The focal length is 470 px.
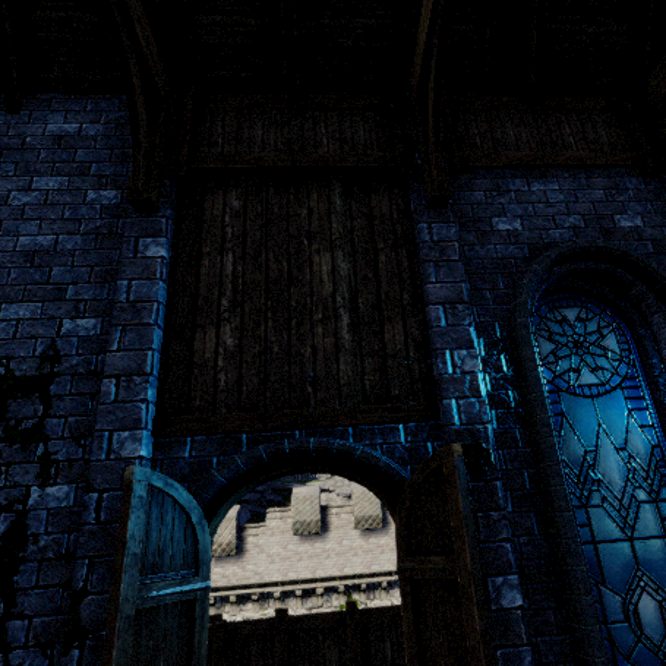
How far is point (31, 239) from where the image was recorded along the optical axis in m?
4.96

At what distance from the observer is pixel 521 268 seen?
4.82 meters

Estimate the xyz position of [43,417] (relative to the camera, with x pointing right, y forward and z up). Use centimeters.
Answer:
(-245, 423, -73)

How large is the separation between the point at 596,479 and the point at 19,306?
5729 mm

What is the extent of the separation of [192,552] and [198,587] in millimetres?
256

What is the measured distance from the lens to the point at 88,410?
425 cm

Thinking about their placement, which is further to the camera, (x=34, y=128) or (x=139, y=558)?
(x=34, y=128)

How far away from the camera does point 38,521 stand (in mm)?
3890

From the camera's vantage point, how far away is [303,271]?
489cm

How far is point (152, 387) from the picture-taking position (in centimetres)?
430

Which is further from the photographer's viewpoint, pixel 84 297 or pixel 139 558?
pixel 84 297

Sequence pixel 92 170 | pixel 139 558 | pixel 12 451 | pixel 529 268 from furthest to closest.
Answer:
pixel 92 170, pixel 529 268, pixel 12 451, pixel 139 558

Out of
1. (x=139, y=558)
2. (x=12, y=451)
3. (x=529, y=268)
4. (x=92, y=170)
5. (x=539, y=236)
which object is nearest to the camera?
(x=139, y=558)

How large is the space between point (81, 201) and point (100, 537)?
336cm

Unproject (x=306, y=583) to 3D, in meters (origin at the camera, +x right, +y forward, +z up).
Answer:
(-1.14, 22.13, -11.85)

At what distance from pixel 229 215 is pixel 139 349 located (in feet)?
5.64

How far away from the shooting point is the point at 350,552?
22531 mm

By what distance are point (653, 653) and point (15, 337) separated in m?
6.28

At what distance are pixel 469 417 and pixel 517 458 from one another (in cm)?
55

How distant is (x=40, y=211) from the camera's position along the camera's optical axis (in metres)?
5.09

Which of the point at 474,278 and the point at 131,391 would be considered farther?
the point at 474,278

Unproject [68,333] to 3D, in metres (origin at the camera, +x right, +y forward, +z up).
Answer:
(-2.41, 4.54, -0.01)

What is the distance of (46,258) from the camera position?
4.87 meters
